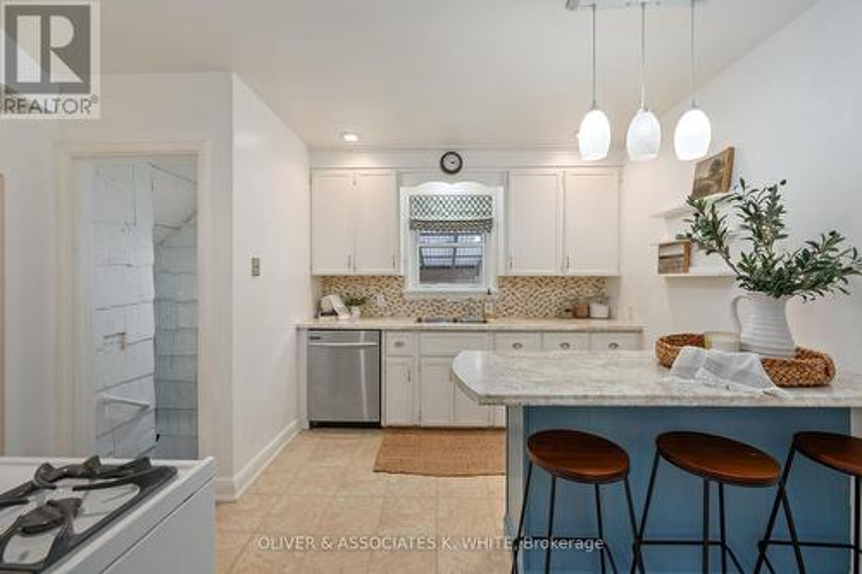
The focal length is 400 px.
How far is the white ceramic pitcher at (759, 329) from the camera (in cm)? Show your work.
Opposite edges: (762, 293), (762, 357)
Actual span ~ 26.1 cm
Apparent span = 357 - 293 = 64 px
Distance = focal length * actual span / apparent span = 400 * 26.1 / 64 = 163.1 cm
